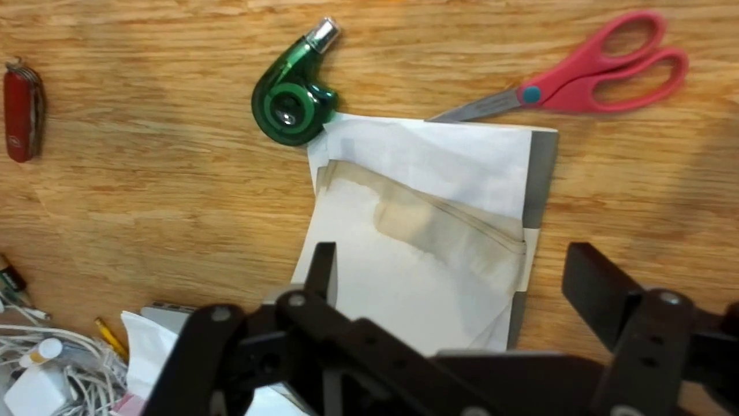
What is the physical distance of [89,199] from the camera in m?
0.388

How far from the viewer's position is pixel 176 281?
0.415 metres

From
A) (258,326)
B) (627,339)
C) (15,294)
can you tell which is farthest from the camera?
(15,294)

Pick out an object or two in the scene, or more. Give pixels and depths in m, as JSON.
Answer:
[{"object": "white sheet", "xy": [479, 144], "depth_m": 0.261}, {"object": "red pocket knife", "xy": [21, 112], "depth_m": 0.337}]

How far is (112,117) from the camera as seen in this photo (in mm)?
334

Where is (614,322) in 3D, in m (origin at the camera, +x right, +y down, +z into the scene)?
(0.073, 0.034, 0.128)

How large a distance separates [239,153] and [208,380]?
25.3 cm

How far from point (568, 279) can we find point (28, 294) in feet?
1.960

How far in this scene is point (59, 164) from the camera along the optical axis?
37.6 cm

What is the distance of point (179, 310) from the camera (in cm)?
42.1

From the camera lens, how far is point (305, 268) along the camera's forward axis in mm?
355

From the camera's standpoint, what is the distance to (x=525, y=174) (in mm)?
263

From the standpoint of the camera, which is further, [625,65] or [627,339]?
[625,65]

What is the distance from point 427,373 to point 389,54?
0.213 metres

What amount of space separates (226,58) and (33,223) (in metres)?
0.309

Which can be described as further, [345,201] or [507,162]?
[345,201]

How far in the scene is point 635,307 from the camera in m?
0.118

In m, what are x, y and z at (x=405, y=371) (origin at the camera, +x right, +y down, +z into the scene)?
(0.006, 0.031, 0.082)
